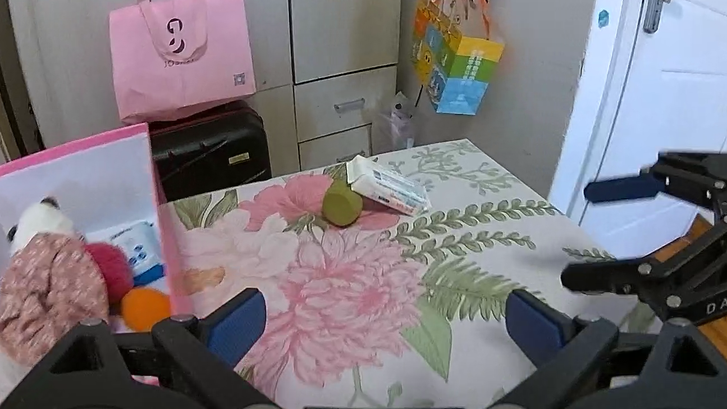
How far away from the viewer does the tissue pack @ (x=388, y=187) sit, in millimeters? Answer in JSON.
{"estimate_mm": 413}

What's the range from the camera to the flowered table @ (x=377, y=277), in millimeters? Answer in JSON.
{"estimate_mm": 368}

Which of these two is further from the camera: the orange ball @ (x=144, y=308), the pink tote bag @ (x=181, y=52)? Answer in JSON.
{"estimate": "pink tote bag"}

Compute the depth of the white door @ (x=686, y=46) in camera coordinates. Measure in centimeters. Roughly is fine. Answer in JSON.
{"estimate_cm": 77}

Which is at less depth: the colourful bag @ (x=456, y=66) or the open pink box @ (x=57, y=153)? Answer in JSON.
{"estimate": "open pink box"}

